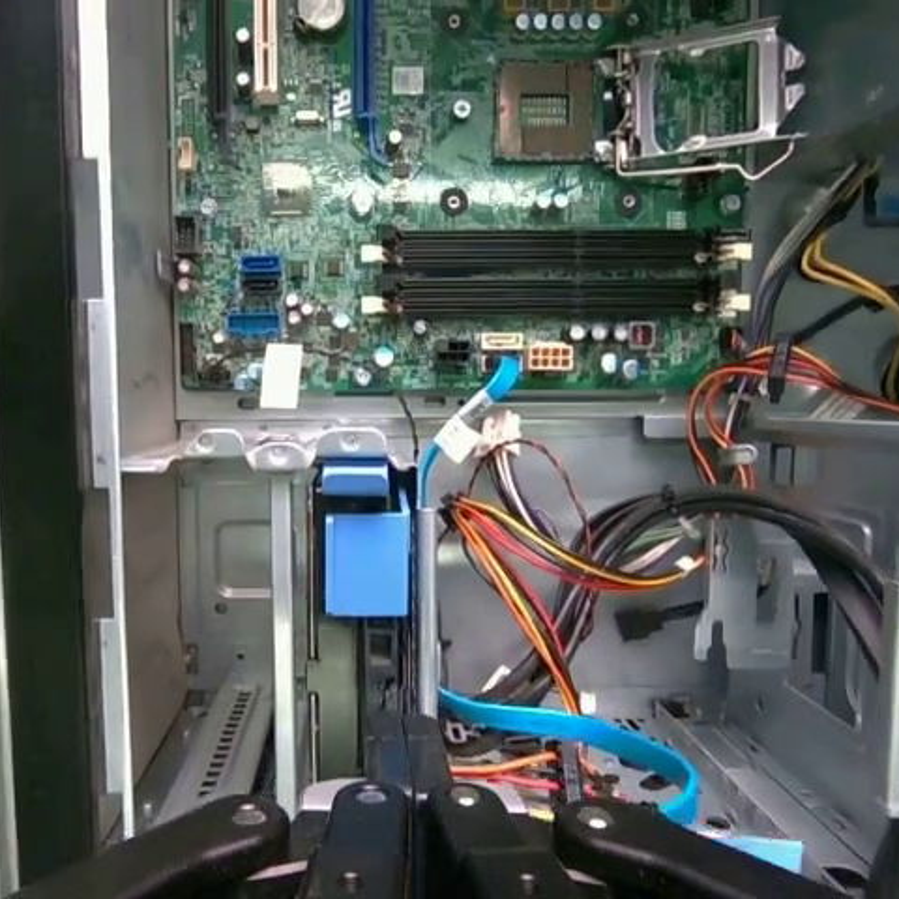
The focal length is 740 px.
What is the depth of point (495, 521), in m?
0.28
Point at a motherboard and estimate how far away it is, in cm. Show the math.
Location: (403, 206)
Endpoints: (175, 197), (744, 197)
Apparent size = 744 - 175 = 569 px
Actual size: about 24.3 cm
Depth = focal length * actual size / apparent size = 740 * 24.3 / 569 = 31.6 cm
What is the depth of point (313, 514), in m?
0.19
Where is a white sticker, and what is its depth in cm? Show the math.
Location: (283, 356)
Endpoints: (278, 407), (284, 343)
Apparent size = sqrt((284 - 278)^2 + (407 - 343)^2) = 64 px
Actual size: about 2.4 cm
Depth = focal length * actual size / apparent size = 740 * 2.4 / 64 = 27.8 cm
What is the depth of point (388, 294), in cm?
30.3
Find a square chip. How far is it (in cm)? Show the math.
Location: (545, 98)
Endpoints: (545, 64), (545, 160)
Apparent size = 160 - 64 = 96 px
Actual size: about 4.0 cm
Depth = focal length * actual size / apparent size = 740 * 4.0 / 96 = 30.8 cm
